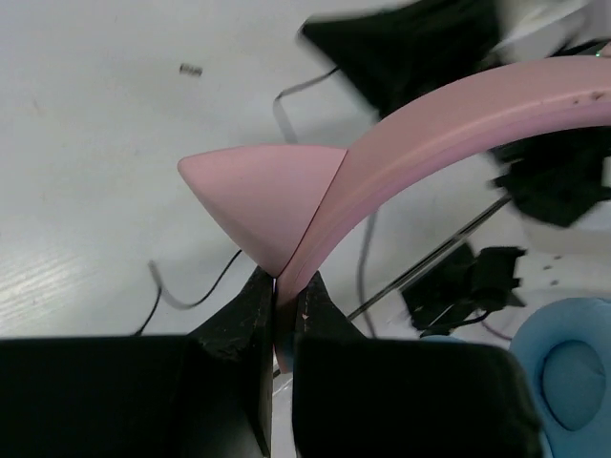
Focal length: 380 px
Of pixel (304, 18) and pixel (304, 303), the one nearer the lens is pixel (304, 303).
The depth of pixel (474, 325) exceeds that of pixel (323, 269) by 14 cm.
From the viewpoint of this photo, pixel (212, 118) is 47 cm away.
